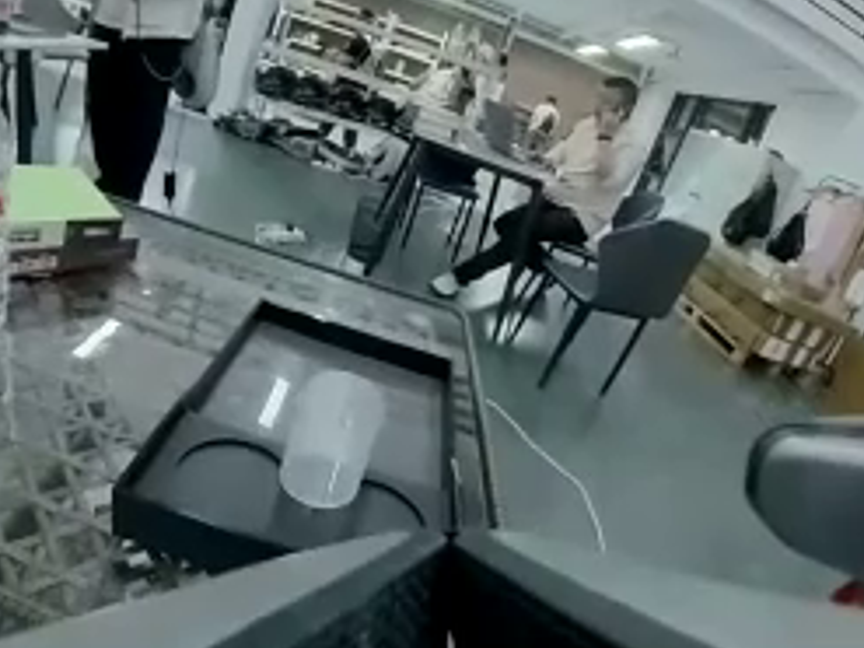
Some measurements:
> What does the cup located at (x=341, y=408) measure across? Answer in centimeters.
Approx. 5.7 centimeters
> The cup located at (x=341, y=408) — how long is it? Answer in centimeters.
Approx. 9.1 centimeters
